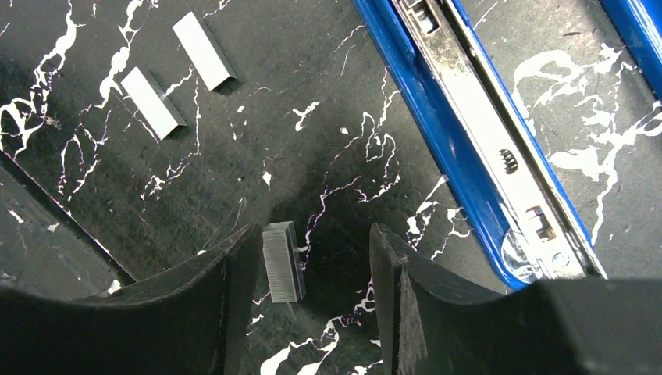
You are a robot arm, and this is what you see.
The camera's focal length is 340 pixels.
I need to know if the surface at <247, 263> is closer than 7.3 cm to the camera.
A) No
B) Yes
A)
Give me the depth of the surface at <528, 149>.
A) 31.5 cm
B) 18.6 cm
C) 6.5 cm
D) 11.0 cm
D)
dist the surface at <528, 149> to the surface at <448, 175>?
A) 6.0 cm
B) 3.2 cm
B)
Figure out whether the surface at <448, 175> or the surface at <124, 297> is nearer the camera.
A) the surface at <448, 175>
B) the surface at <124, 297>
B)
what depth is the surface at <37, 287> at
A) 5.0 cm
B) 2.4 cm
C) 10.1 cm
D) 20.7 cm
D)
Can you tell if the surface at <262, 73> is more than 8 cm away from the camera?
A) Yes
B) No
A)
